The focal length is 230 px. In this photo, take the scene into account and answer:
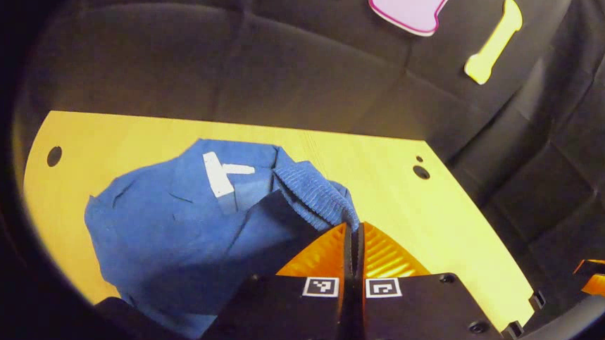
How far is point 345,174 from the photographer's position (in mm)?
436

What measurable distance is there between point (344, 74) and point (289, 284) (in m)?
0.396

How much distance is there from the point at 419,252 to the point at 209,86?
501 mm

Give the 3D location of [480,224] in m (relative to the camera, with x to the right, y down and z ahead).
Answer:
(0.433, 0.175, 0.423)

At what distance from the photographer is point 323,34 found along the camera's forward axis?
1.005 ft

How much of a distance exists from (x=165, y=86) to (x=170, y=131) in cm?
10.1

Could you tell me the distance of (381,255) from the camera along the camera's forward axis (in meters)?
0.099

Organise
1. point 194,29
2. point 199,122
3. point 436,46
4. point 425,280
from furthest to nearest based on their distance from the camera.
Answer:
point 199,122 > point 436,46 > point 194,29 > point 425,280

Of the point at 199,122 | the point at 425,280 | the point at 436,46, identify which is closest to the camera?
the point at 425,280

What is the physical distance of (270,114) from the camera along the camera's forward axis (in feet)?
1.460

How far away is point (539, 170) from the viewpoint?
443mm

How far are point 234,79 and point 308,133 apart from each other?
0.695 ft

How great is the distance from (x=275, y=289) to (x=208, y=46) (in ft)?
1.206

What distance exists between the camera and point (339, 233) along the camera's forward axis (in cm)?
13.0

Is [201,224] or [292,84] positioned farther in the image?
[292,84]

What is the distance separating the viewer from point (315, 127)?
0.496 meters

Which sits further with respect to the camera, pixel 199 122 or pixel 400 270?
pixel 199 122

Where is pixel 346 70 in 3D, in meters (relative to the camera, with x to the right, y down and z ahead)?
(0.074, -0.205, 0.367)

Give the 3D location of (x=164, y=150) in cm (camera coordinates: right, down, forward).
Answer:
(-26.0, -3.0, 36.2)

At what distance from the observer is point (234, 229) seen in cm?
29.4

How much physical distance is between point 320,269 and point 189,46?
0.375 m

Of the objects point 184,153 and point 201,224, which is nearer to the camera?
point 201,224

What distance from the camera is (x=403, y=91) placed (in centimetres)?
41.7
